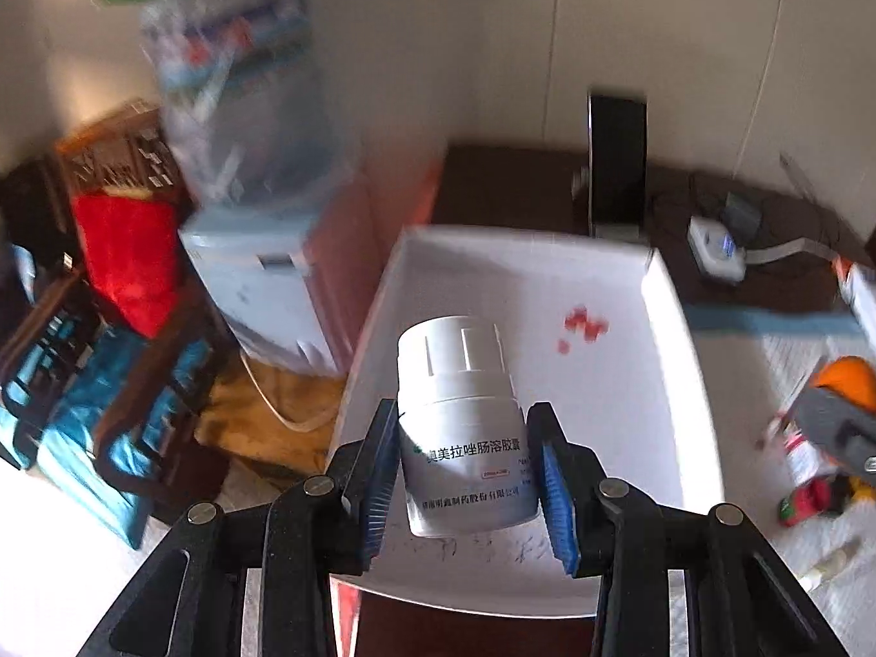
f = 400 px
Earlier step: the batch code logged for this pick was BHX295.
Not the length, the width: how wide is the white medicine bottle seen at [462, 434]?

Approximately 3.4 centimetres

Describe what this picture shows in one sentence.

A black two-fingered gripper holds a white bottle with Chinese text over an open white box in a room, with a wooden chair with blue cushions at the left and assorted items on the right.

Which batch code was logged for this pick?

BHX295

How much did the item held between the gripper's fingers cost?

The photo can't tell me what it cost.

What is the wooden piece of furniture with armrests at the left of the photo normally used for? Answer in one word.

Sitting

